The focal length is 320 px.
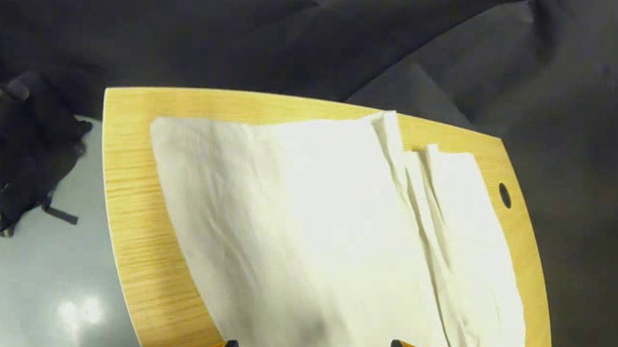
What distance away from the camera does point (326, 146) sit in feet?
0.895

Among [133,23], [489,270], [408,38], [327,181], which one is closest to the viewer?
[327,181]

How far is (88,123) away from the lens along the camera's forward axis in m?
0.748

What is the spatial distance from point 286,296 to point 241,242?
0.052 meters

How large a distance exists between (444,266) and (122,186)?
0.980 feet

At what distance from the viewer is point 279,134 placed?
0.251m

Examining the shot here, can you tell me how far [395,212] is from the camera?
0.284 meters

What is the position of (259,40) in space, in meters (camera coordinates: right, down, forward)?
(-0.102, -0.316, 0.590)

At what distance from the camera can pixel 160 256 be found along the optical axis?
16.3 centimetres

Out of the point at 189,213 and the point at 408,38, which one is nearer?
the point at 189,213

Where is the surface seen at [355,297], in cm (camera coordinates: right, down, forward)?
(3.6, 10.8, 22.1)

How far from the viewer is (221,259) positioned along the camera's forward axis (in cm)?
18.1

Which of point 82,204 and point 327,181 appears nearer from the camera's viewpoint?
point 327,181

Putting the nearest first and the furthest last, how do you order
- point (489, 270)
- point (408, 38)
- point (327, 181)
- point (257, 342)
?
point (257, 342)
point (327, 181)
point (489, 270)
point (408, 38)

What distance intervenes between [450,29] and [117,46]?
0.696 m

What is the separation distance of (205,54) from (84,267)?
0.657 metres

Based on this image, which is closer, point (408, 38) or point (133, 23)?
point (133, 23)

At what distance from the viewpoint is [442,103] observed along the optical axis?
70.7cm

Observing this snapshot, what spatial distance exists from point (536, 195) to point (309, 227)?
686 millimetres

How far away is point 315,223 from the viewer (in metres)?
0.231

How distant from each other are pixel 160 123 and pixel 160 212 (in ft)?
0.225

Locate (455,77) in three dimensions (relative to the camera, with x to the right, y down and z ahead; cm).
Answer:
(33.9, -26.9, 65.2)

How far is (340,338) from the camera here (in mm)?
197
